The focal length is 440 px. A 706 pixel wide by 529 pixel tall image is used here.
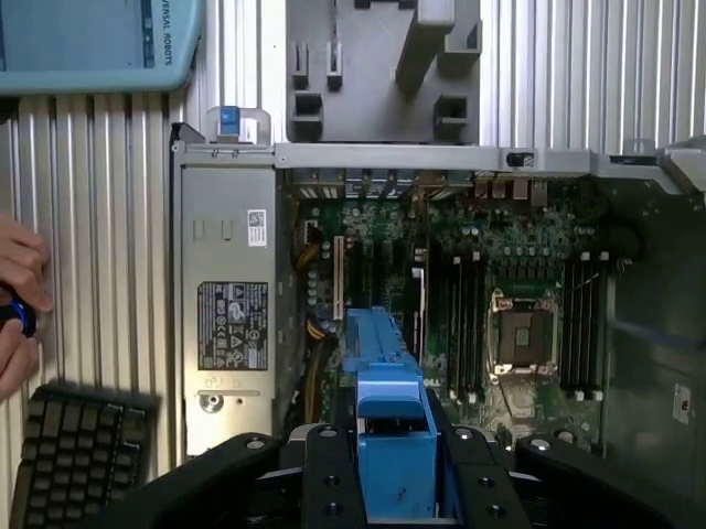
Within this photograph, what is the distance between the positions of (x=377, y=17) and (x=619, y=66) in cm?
27.1

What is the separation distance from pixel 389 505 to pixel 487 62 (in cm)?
47.6

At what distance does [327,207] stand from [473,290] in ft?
0.580

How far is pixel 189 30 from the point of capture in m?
0.420

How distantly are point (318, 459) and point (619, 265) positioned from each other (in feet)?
1.492

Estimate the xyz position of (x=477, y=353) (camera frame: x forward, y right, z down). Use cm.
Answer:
(45.9, 13.2, 8.9)

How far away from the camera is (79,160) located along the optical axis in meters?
0.468

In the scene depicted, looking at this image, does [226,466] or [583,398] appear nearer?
[226,466]

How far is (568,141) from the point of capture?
47.3 centimetres

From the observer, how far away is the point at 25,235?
1.476ft

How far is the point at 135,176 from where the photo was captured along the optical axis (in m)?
0.467

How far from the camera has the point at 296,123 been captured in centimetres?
43.1

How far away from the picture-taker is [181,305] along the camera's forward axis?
30.7 centimetres

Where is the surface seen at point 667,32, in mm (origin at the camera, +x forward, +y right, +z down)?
(471, 346, -260)

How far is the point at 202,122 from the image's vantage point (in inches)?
18.13

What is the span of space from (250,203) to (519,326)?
1.031 feet

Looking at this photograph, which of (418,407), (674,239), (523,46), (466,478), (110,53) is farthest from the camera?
(523,46)

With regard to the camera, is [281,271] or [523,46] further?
[523,46]

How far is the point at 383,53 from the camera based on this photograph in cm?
45.9

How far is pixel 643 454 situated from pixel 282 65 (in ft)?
1.739

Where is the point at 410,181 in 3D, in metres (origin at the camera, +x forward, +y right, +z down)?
(0.346, 0.047, -0.070)

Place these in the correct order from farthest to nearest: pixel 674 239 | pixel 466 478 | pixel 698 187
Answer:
pixel 674 239, pixel 698 187, pixel 466 478
